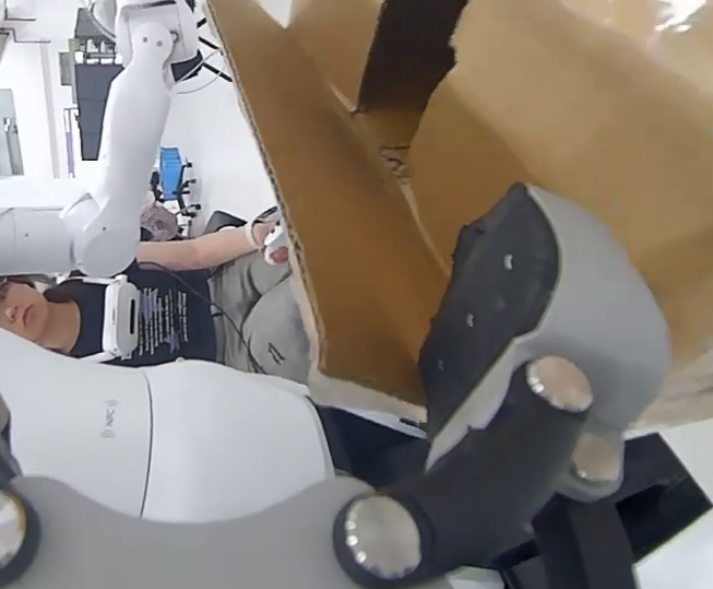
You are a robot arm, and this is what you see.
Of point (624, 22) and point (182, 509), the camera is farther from point (182, 509).
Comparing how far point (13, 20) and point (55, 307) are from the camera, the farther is point (13, 20).
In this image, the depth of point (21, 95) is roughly 542.8 centimeters.
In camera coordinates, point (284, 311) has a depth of 106.1 centimeters.
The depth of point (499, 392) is 8.3 centimeters.
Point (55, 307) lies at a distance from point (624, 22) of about 122.6 centimeters.
